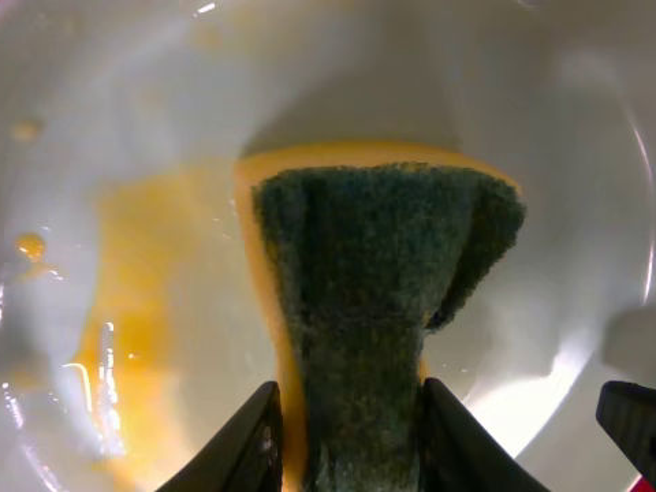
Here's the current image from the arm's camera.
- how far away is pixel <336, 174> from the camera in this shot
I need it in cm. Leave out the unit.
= 7.0
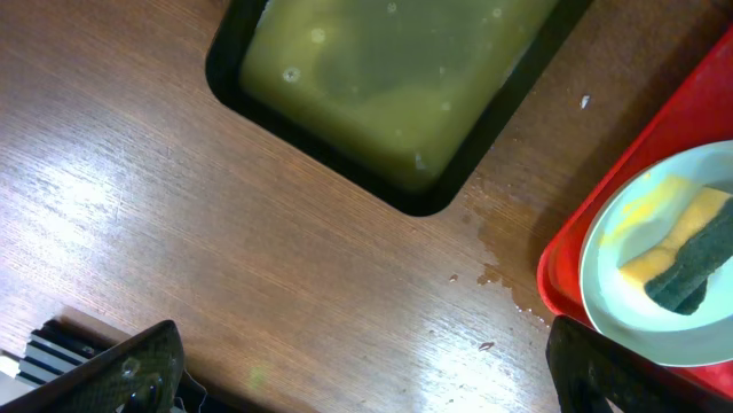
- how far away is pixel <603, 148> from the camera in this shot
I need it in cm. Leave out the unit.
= 28.2
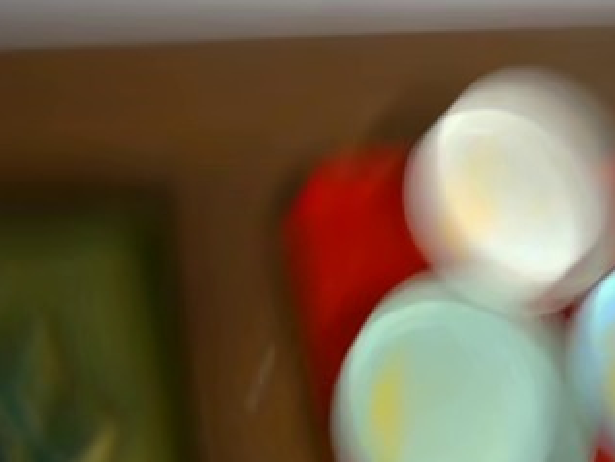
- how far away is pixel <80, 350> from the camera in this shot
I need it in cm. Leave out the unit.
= 43.5
